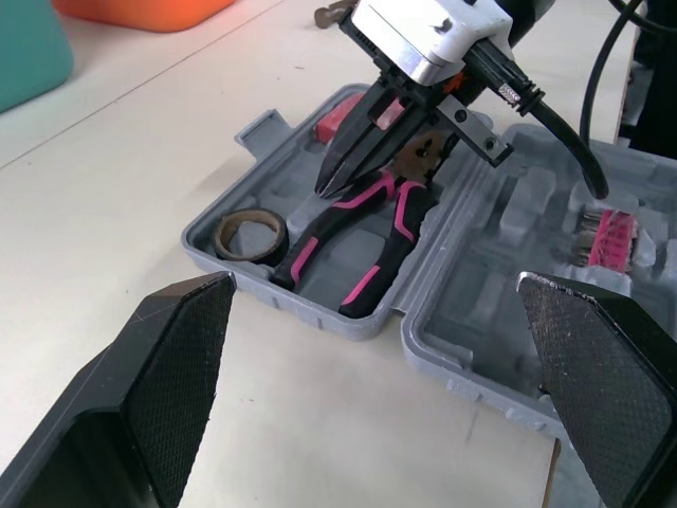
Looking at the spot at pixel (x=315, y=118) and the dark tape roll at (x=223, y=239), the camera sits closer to the dark tape roll at (x=223, y=239).
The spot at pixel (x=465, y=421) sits 0.171 m from the camera.
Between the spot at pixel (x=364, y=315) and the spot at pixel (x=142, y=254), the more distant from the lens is the spot at pixel (x=142, y=254).
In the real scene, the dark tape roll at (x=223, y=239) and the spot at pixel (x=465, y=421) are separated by 0.154 m, point to point.
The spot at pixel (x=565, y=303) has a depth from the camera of 0.083 m.
